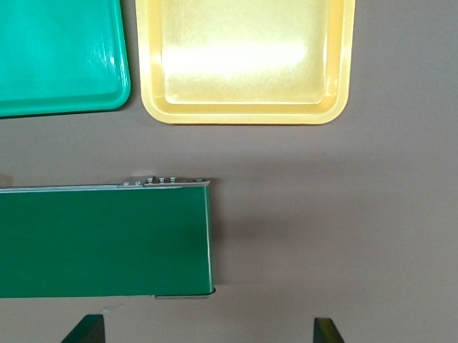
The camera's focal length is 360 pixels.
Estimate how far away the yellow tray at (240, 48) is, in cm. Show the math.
Physical size ≈ 26.4 cm
Opposite edges: (139, 49), (350, 49)
Size in the image = 350 − 139 = 211 px
Depth = focal length × physical size / size in the image = 360 × 26.4 / 211 = 45.0 cm
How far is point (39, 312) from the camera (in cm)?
57.1
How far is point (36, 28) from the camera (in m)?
0.46
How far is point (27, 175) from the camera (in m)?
0.51
